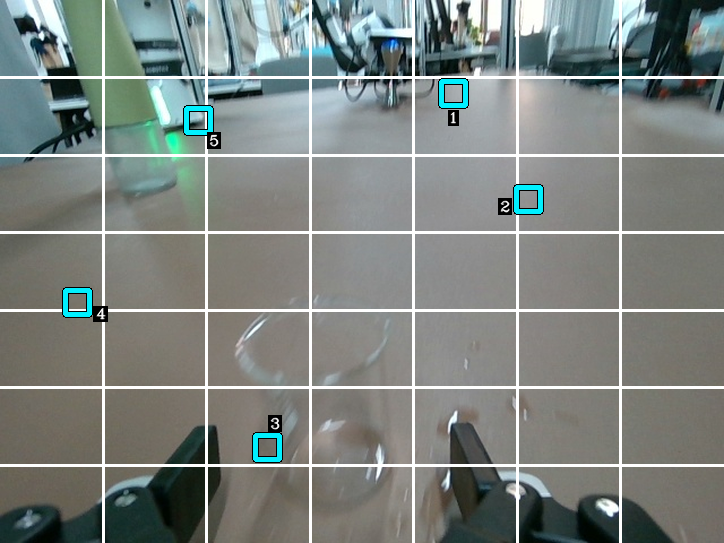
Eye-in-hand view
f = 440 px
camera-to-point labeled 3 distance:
18.2 cm.
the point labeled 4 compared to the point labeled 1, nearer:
The point labeled 4.
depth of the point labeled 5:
108.7 cm.
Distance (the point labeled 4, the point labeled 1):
108.6 cm.
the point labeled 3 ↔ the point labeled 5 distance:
108.0 cm.
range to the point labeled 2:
40.5 cm.
